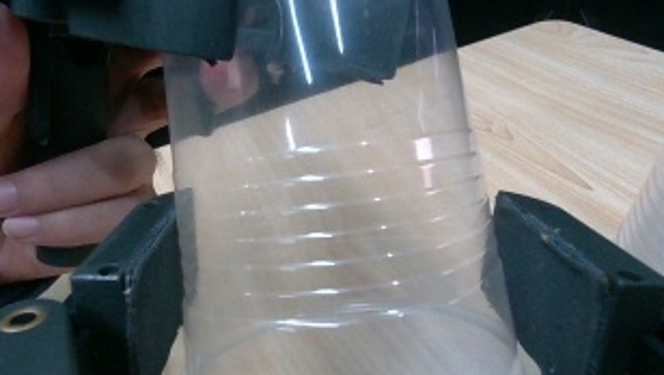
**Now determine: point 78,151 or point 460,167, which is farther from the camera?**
point 78,151

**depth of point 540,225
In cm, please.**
9.1

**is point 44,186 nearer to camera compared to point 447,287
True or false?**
False.

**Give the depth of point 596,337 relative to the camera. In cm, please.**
7.4

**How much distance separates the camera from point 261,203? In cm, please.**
7.8

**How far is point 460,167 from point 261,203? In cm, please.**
3.6

